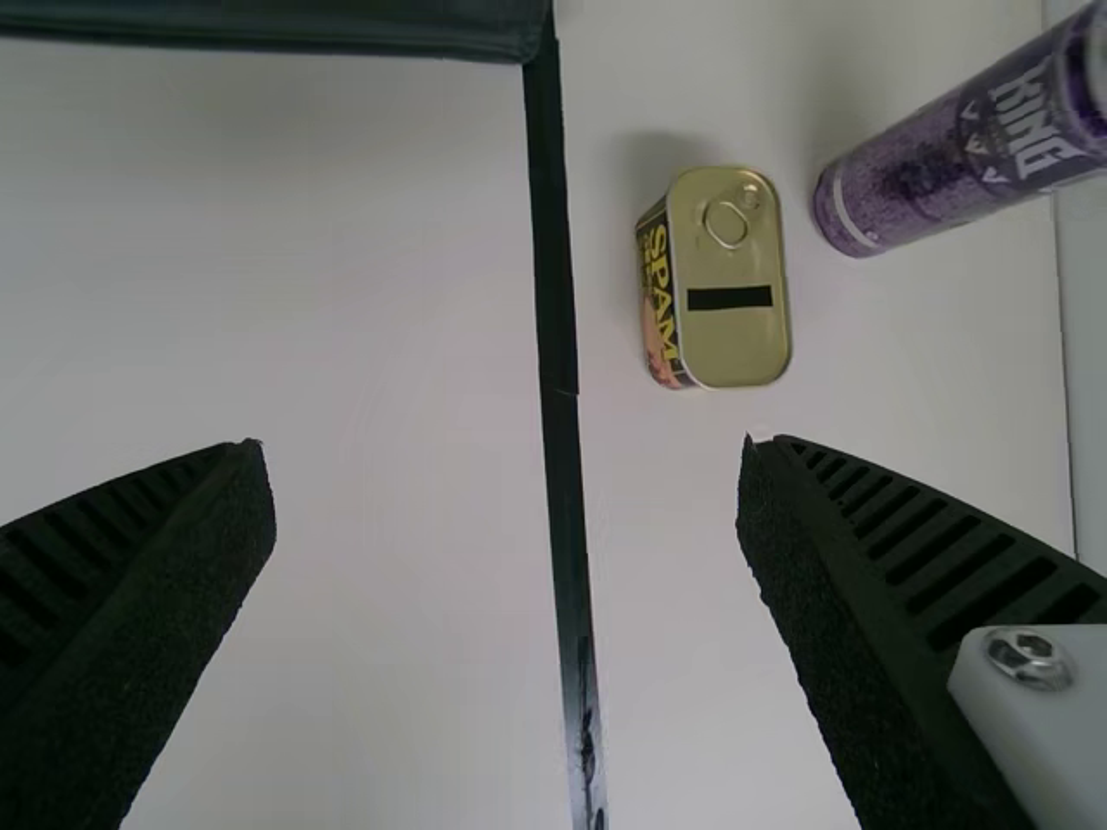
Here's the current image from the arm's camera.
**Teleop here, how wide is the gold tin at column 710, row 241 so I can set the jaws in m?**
about 0.065 metres

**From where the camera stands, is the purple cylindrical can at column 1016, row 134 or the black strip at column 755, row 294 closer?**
the purple cylindrical can

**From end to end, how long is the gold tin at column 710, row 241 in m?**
about 0.100 metres

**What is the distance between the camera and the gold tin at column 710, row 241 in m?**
about 0.308 metres

